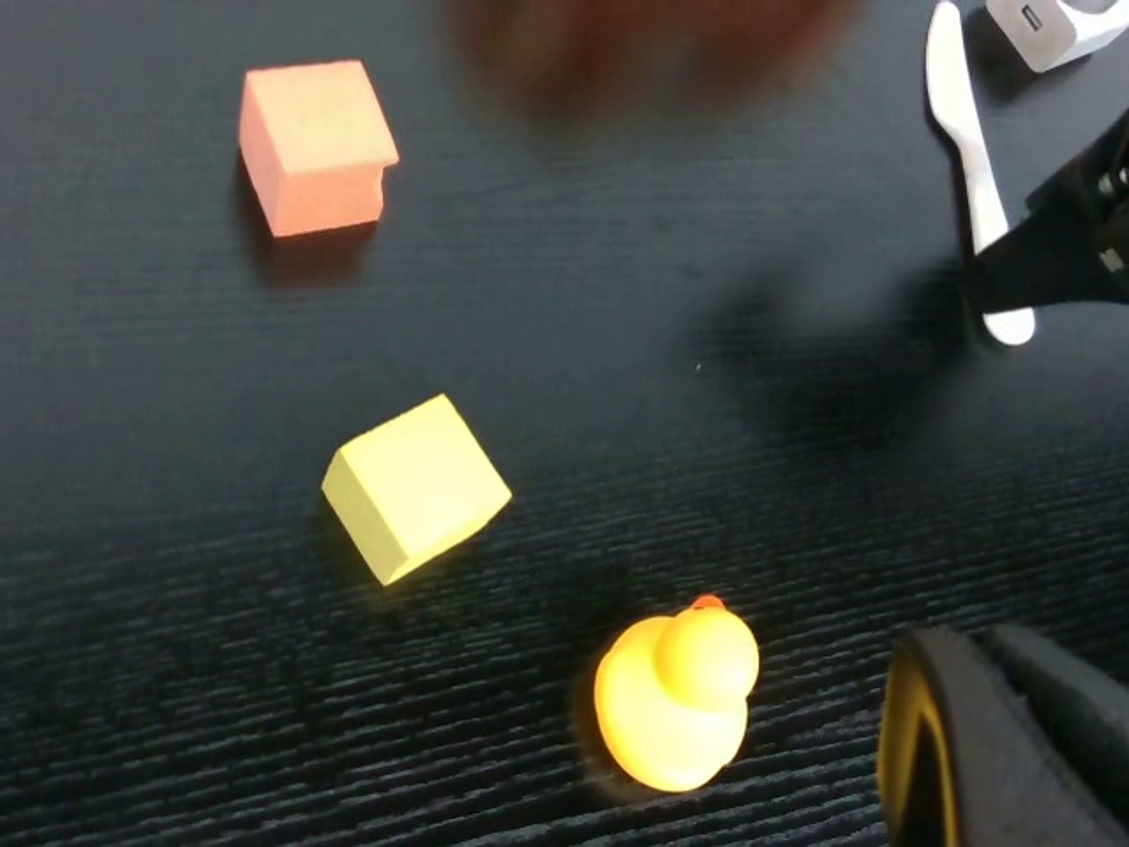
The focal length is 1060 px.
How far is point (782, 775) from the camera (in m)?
0.341
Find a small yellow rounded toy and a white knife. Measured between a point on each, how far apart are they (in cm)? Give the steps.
Small yellow rounded toy: pixel (676, 678), depth: about 30.5 cm
White knife: pixel (946, 66), depth: about 50.8 cm
Gap across the image: about 28.7 cm
Depth gap = 50.8 - 30.5 = 20.3 cm
Distance = sqrt(gap across the image^2 + depth gap^2) = sqrt(28.7^2 + 20.3^2) = 35.2 cm
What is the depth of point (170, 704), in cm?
29.3
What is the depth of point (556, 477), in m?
0.358
